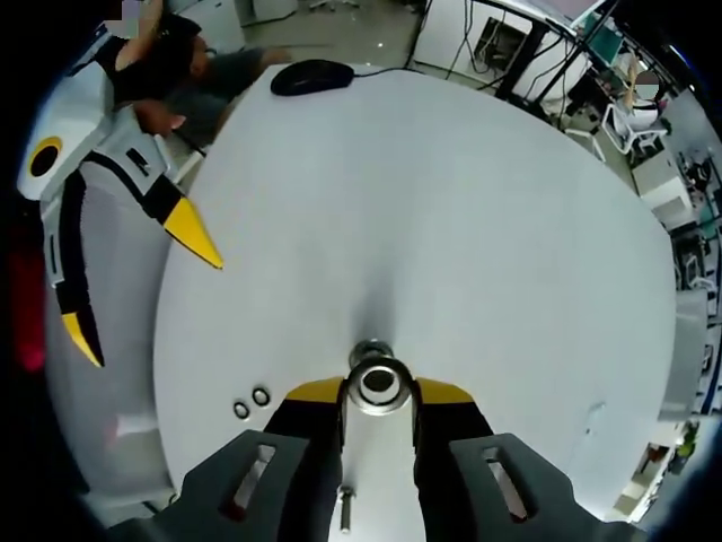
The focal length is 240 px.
Query: Could you check if the surface at <401, 244> is closer to the camera than 30 cm?
Result: yes
Query: Compute the depth of the surface at <267, 359> in camera coordinates. Give it in cm. Tell me briefly.
Result: Relative to the camera, the surface at <267, 359> sits at a depth of 18.4 cm.
Query: camera to the surface at <376, 139> distance pls
Give it in cm. Tell me briefly.
Result: The camera is separated from the surface at <376, 139> by 22.2 cm.
